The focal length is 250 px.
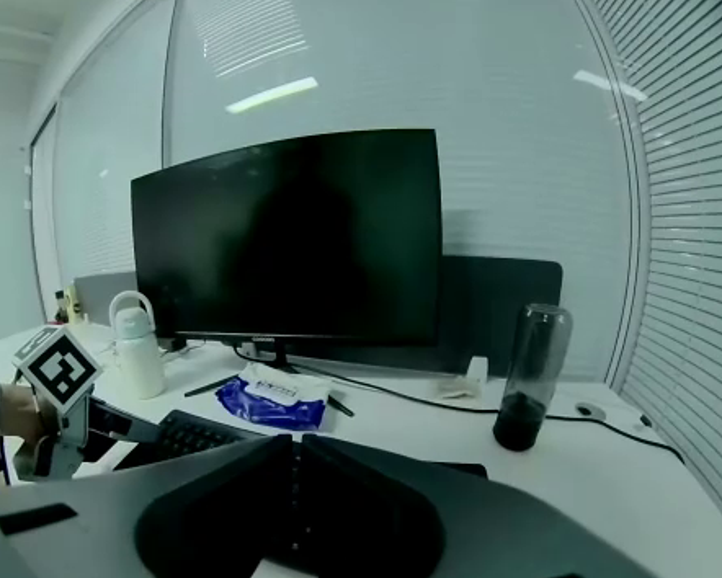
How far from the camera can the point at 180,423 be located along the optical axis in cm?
23.6

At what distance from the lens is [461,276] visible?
0.480 meters

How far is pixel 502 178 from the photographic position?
1.620 feet

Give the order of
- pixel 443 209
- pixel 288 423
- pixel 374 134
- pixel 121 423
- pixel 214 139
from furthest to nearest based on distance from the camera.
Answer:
pixel 214 139
pixel 443 209
pixel 374 134
pixel 288 423
pixel 121 423

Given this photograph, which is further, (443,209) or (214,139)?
(214,139)

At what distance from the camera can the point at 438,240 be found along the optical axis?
1.349 feet

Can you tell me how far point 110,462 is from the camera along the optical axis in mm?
179

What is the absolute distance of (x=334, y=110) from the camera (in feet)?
1.716

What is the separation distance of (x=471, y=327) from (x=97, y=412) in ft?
1.979

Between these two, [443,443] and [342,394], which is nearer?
[443,443]

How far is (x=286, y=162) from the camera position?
1.280 feet

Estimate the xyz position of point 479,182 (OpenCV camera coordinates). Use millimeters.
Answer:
(253, -223, 504)

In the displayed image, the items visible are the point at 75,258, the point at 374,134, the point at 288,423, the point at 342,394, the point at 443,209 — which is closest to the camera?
the point at 288,423

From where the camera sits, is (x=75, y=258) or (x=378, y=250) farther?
(x=75, y=258)

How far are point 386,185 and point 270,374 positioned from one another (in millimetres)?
392

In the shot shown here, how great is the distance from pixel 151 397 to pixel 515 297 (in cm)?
74.8

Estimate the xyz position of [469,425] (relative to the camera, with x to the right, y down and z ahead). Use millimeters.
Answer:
(185, 213, 364)

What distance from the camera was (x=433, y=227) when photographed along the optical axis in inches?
16.08

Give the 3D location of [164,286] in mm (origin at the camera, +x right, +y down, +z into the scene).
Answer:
(-399, -15, 404)

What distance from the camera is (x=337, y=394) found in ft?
1.443

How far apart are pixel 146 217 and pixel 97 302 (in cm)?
83.1

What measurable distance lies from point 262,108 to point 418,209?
1.658 feet

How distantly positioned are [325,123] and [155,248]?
476 mm
